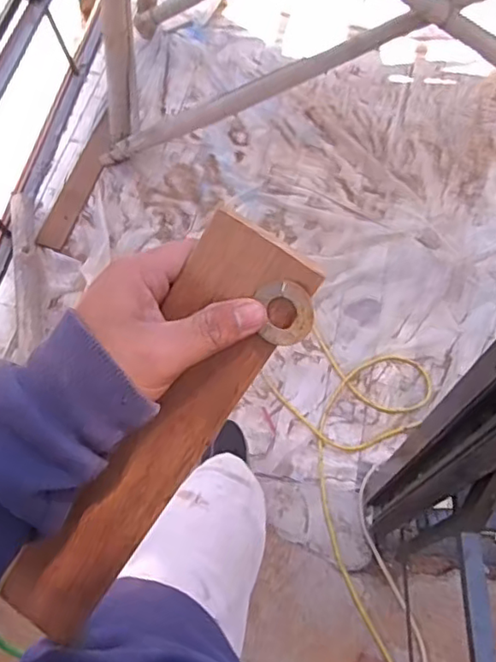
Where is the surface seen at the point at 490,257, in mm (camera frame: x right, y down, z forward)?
(648, -199, 1620)

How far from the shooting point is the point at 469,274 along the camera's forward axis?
62.34 inches

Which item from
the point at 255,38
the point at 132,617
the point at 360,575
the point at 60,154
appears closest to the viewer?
the point at 132,617

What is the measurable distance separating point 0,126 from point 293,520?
1288 millimetres

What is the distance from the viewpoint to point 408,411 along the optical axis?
1.417 meters

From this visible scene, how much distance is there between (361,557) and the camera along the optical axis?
1.250 m

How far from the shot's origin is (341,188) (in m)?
1.731

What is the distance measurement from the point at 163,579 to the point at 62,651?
0.144 meters

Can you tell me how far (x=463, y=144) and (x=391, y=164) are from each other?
24.1cm

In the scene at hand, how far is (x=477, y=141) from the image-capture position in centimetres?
181.3

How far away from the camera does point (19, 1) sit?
1.666m

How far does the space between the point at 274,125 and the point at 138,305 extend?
166.7cm

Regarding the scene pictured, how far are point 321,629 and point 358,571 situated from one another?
13.3 cm

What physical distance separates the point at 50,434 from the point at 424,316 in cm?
135.8

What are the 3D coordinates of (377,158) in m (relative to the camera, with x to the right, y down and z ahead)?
(0.386, -0.515, 1.777)

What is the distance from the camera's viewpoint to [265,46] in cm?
199.5

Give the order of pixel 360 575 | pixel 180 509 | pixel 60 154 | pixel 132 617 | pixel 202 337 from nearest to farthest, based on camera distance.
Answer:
pixel 202 337
pixel 132 617
pixel 180 509
pixel 360 575
pixel 60 154

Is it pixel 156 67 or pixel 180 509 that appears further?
pixel 156 67

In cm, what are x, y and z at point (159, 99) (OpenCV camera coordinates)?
(-28.3, -74.0, 186.3)

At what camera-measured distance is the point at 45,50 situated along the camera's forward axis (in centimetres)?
176.4

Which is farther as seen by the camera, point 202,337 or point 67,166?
point 67,166

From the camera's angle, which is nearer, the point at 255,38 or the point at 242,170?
the point at 242,170

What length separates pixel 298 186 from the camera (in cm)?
176.9
